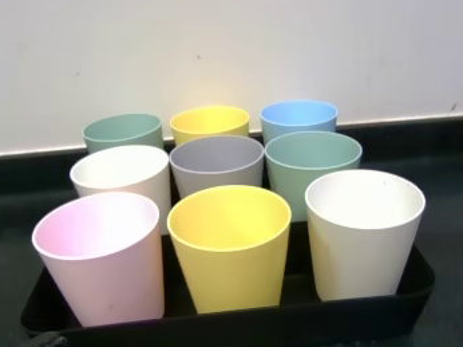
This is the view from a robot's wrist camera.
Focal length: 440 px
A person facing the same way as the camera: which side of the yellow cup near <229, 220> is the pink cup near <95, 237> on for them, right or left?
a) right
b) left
b
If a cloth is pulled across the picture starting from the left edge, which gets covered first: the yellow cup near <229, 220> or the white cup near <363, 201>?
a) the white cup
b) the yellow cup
b
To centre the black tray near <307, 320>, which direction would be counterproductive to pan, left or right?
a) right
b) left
b
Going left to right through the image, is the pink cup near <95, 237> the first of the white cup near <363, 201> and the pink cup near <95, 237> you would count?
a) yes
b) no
a
